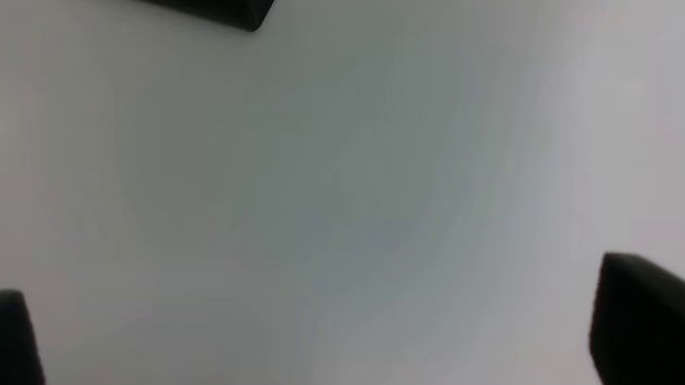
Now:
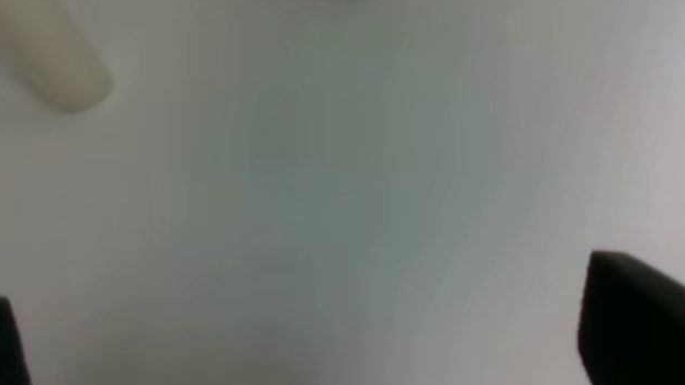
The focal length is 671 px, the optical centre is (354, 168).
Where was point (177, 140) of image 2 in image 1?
[31, 211]
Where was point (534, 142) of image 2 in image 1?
[390, 182]
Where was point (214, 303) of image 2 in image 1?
[76, 376]
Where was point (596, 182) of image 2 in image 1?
[448, 215]
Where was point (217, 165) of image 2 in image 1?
[75, 232]
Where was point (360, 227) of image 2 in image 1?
[227, 281]
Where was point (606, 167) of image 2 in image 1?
[456, 200]
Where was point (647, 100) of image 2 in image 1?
[487, 137]
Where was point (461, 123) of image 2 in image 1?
[322, 170]
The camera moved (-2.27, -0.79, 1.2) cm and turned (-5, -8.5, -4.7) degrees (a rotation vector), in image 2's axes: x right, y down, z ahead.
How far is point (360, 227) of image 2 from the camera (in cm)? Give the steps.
In image 1: (227, 281)
Lens distortion: small
With the camera's turn undone = (227, 281) rotated by (5, 8.5, 4.7) degrees = (323, 214)
Disparity in x = 323 - 360 = -37 px
Pixels from centre = 323 - 354 = -31 px
Depth = (focal length × move right - pixels from centre × move ahead) / disparity = (671 × (-2.27) - (-31) × 1.2) / (-37) = (-1523.17 - (-37.2)) / (-37) = -1485.97 / (-37) = 40.2 cm
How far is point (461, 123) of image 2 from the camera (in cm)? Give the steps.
In image 1: (322, 170)
Lens distortion: small
With the camera's turn undone = (322, 170) rotated by (5, 8.5, 4.7) degrees = (424, 113)
Disparity in x = 424 - 461 = -37 px
Pixels from centre = 424 - 354 = 70 px
Depth = (focal length × move right - pixels from centre × move ahead) / disparity = (671 × (-2.27) - 70 × 1.2) / (-37) = (-1523.17 - 84) / (-37) = -1607.17 / (-37) = 43.4 cm
